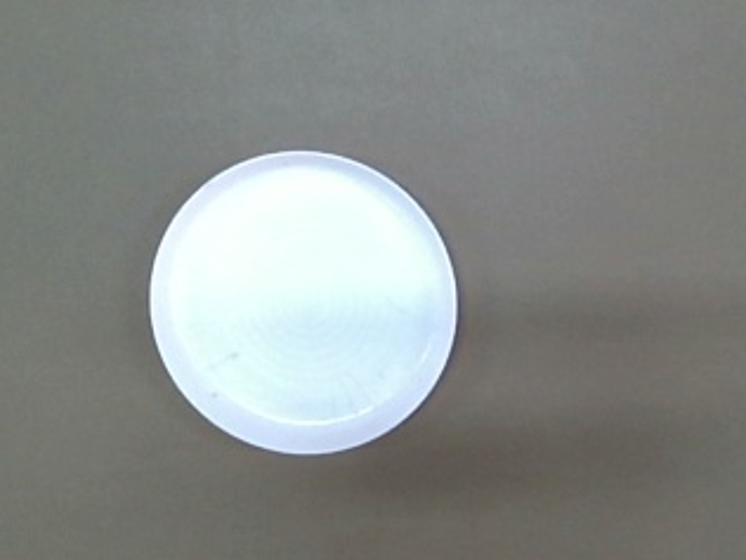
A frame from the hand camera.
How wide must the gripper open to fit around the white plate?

around 18.2 cm

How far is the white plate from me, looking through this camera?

around 55.4 cm

